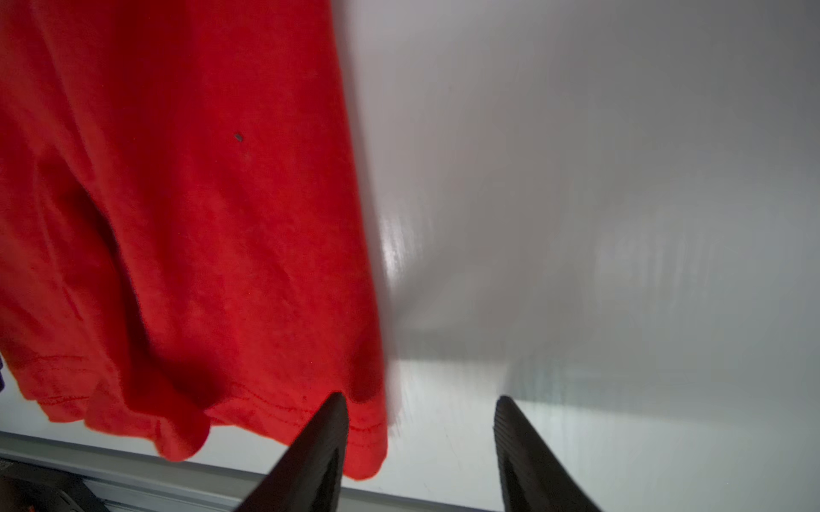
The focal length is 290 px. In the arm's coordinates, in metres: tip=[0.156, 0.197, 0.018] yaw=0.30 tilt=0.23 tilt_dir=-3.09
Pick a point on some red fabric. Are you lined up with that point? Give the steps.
Red fabric: pixel (166, 216)
Spot straight below the gripper: (423, 376)
Gap right in the picture ≈ -0.090 m
Gap up in the picture ≈ 0.055 m
Picture right, in the arm's axes = (cos(yaw), sin(yaw)) = (cos(0.30), sin(0.30)) = (0.955, 0.296)
Picture up, in the arm's axes = (-sin(yaw), cos(yaw)) = (-0.296, 0.955)
Move = gap right × picture right + gap up × picture up = -0.090 × (0.955, 0.296) + 0.055 × (-0.296, 0.955) = (-0.102, 0.026) m
Goal = tip + move = (0.156, 0.197) + (-0.102, 0.026) = (0.054, 0.223) m
Distance to move = √((-0.102)² + 0.026²) = 0.105 m
Lined up (within 0.02 m)? 0.105 ≥ 0.02, so no
